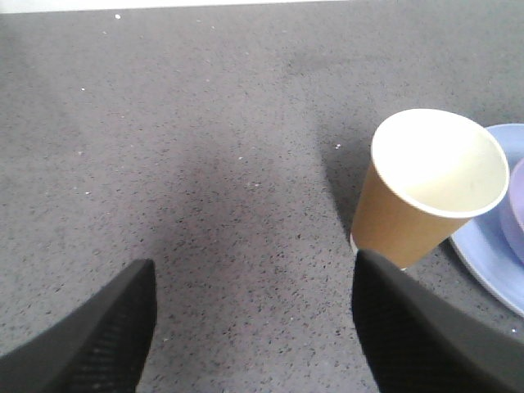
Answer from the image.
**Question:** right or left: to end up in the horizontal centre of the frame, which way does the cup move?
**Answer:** left

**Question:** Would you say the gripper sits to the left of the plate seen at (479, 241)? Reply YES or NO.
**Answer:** YES.

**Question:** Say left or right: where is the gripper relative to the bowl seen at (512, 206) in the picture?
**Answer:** left

